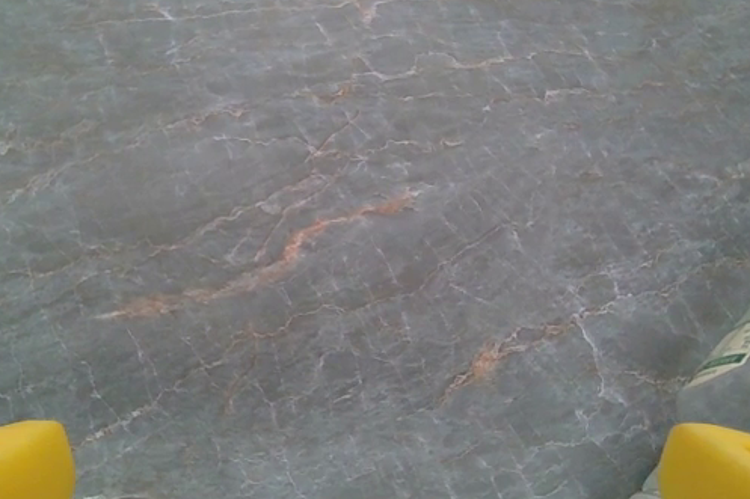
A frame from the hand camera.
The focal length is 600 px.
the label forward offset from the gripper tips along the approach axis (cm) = 15.9
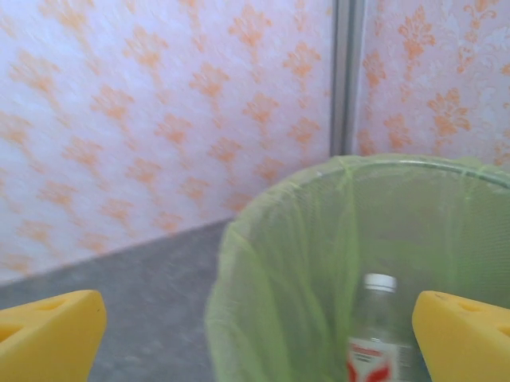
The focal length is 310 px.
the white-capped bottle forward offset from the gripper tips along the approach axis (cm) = 13.7
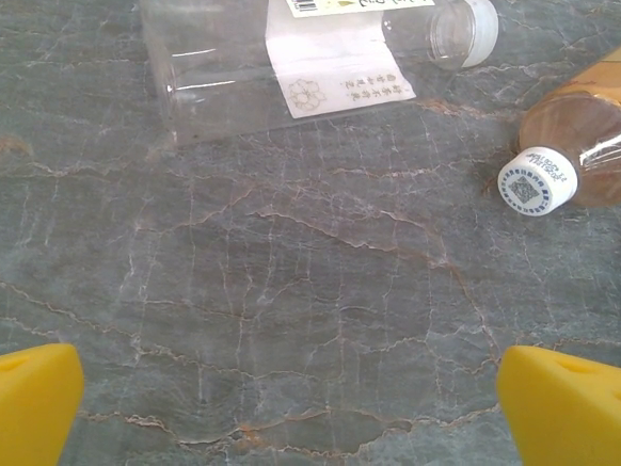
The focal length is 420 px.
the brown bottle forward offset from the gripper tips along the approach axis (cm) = 13.0
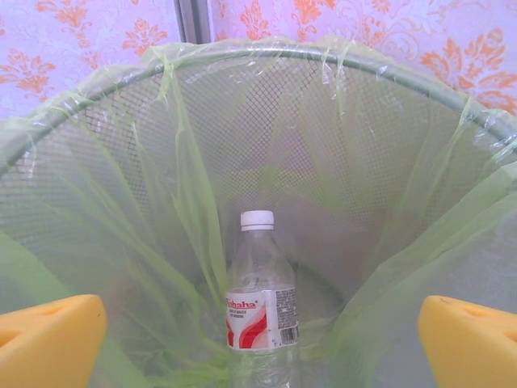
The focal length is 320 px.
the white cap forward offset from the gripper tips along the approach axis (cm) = 18.6
